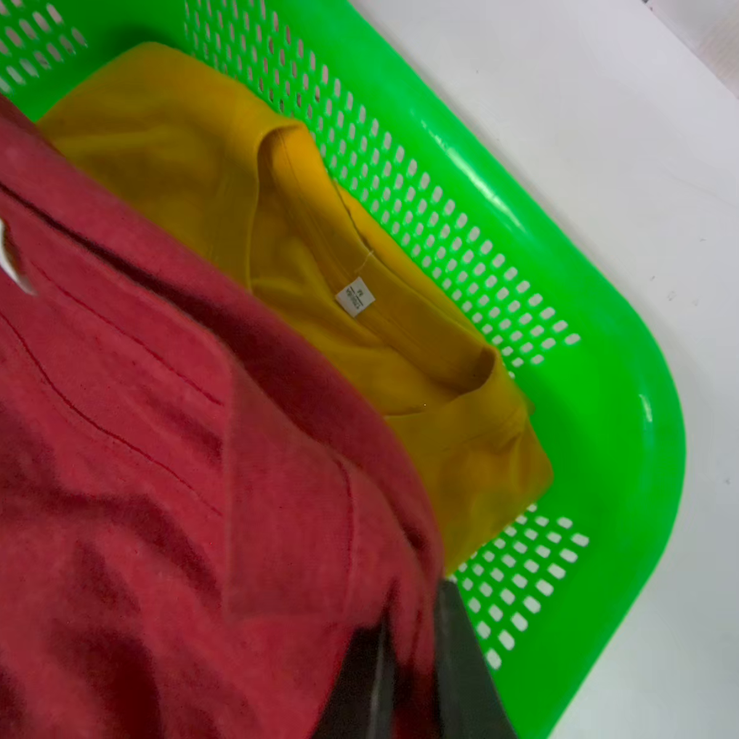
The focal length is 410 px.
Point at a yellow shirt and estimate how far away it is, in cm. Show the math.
Location: (386, 358)
Opposite edges: (111, 61), (525, 509)
Apparent size = √((525 − 111)² + (509 − 61)²) = 610 px
Actual size ≈ 28.2 cm
Depth = focal length × actual size ÷ apparent size = 410 × 28.2 ÷ 610 = 19.0 cm
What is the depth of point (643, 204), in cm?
29.3
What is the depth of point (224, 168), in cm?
20.4
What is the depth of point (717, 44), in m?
0.330
